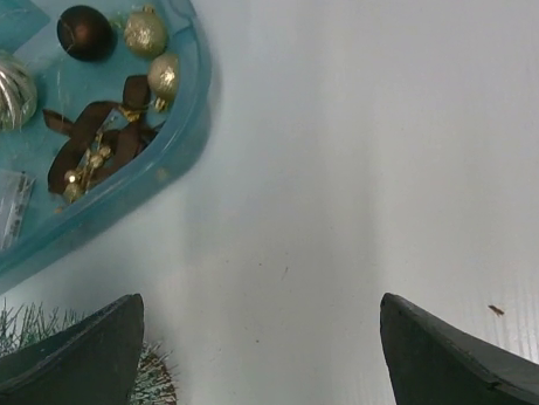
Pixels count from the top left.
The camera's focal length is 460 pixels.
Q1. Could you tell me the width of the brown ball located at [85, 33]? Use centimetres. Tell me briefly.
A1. Roughly 4.8cm.

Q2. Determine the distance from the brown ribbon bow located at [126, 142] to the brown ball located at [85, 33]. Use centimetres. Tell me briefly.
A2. 10.6cm

